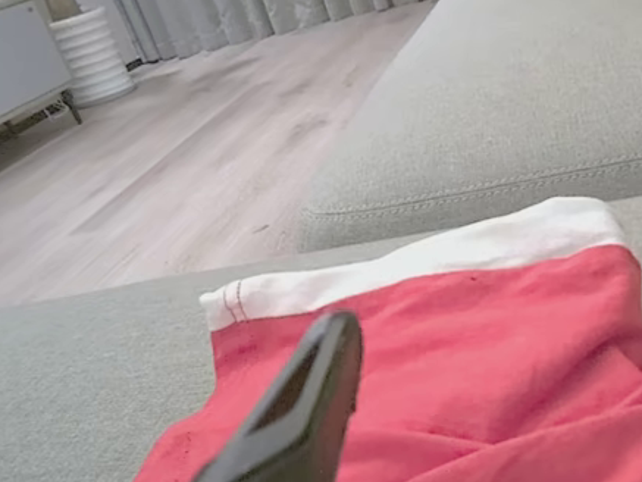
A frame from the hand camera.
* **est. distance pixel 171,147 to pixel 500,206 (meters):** 1.93
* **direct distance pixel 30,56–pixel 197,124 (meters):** 0.77
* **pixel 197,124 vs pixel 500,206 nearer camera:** pixel 500,206
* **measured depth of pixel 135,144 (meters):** 2.53
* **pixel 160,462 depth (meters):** 0.24
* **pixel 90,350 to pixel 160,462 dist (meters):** 0.18
